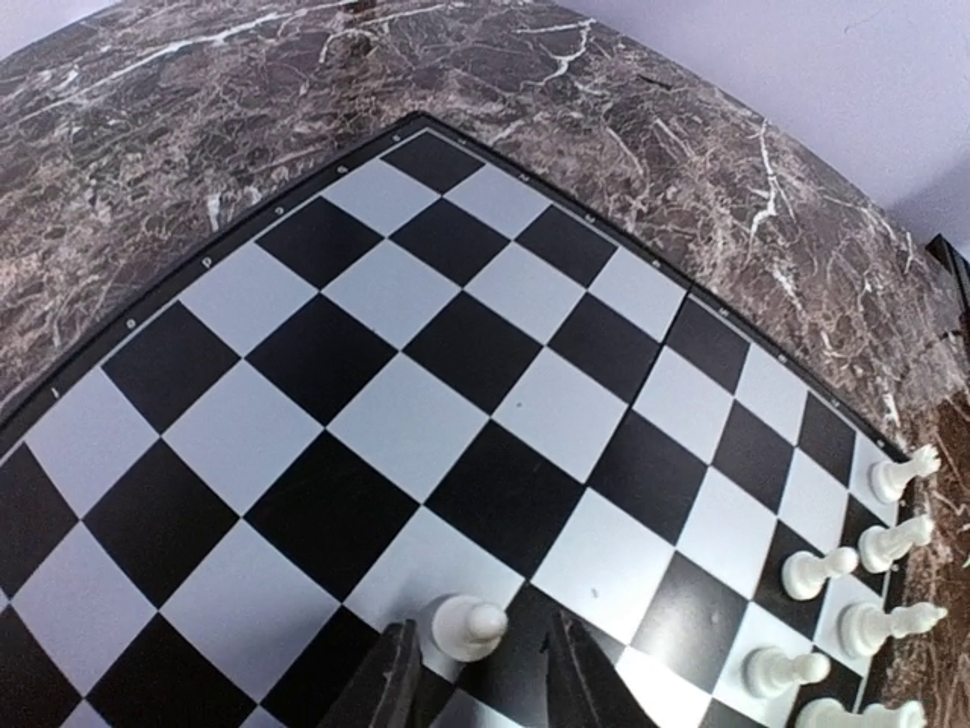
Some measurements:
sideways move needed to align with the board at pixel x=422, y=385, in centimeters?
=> left by 1.7 cm
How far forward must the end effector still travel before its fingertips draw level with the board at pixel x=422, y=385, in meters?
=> roughly 0.066 m
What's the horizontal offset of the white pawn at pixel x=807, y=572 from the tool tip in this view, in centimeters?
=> right by 10.0 cm
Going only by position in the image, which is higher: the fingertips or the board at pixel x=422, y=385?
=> the board at pixel x=422, y=385
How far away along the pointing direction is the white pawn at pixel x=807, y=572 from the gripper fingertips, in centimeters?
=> roughly 2.9 cm
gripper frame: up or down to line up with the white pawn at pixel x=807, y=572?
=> down
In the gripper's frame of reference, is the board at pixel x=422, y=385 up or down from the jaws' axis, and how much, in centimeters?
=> up by 2.4 cm
